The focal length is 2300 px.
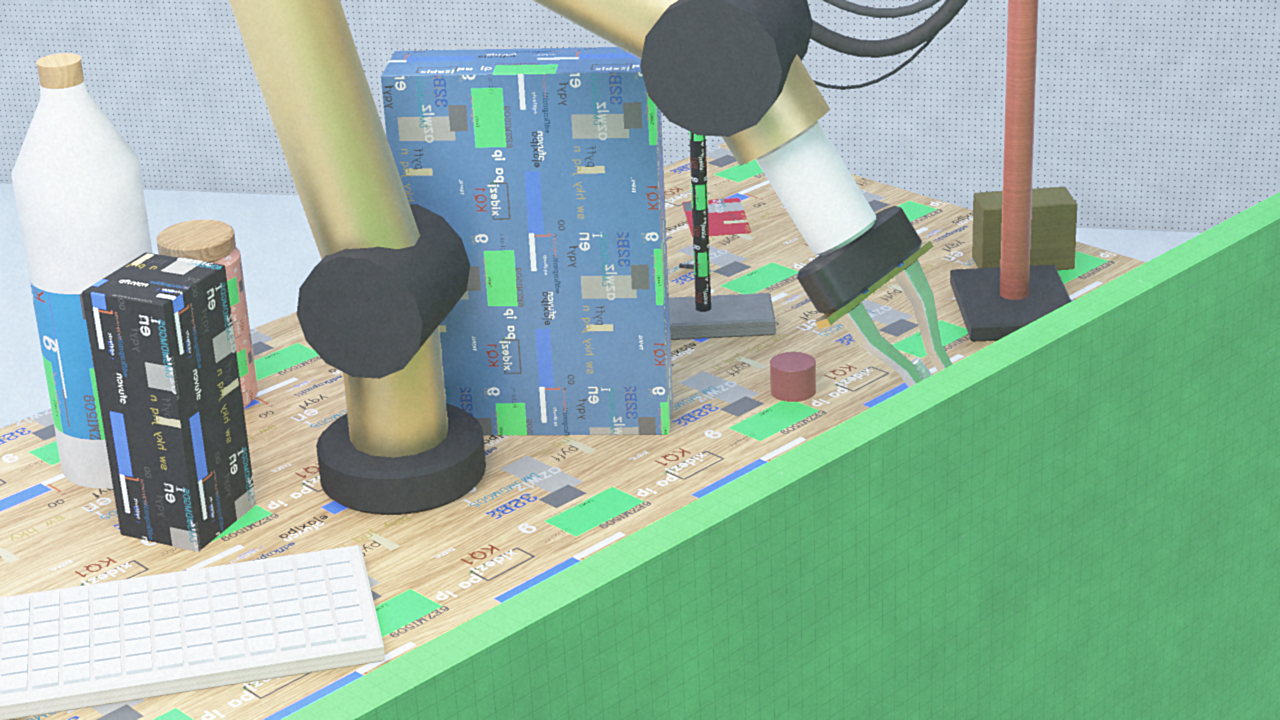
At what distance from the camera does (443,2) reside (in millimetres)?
4431

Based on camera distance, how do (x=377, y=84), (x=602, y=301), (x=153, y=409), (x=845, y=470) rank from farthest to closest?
(x=377, y=84), (x=602, y=301), (x=153, y=409), (x=845, y=470)

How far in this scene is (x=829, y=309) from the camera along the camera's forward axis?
1490mm

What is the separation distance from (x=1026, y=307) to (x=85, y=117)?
75.4 cm

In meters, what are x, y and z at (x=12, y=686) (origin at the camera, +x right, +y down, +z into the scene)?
(-0.385, 0.200, 1.411)

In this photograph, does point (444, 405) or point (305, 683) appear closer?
point (305, 683)

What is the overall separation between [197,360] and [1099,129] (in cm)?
297.9

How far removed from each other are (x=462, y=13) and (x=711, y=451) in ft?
9.41

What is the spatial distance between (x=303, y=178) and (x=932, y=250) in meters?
0.67

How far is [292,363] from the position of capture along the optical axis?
185.3 cm

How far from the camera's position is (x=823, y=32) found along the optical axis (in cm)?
177.4

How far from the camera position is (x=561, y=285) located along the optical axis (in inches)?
65.56

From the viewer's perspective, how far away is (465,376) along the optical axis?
5.588 feet

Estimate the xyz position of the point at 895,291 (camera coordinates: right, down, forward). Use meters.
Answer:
(0.214, -0.057, 1.930)

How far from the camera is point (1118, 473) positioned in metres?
1.18

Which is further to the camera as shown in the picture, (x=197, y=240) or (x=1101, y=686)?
(x=197, y=240)

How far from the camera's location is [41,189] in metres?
1.58
